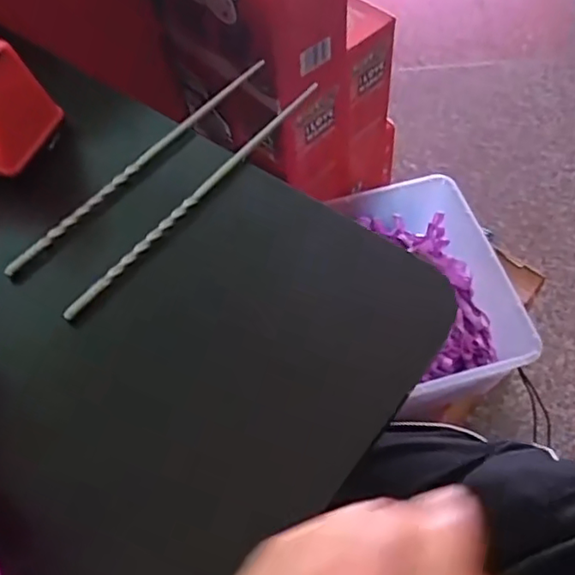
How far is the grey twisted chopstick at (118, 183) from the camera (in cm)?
37.9
